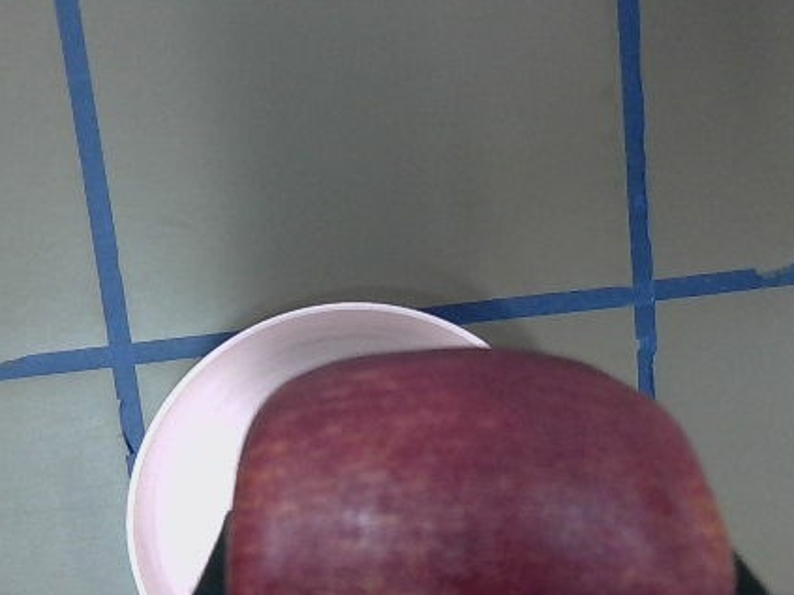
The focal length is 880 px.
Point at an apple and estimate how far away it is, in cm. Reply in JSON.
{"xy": [485, 584], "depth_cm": 10.7}
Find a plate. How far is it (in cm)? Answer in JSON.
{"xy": [184, 472], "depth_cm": 39.4}
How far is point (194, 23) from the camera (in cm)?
37.8
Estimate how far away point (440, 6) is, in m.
0.384
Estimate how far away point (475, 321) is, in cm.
40.7
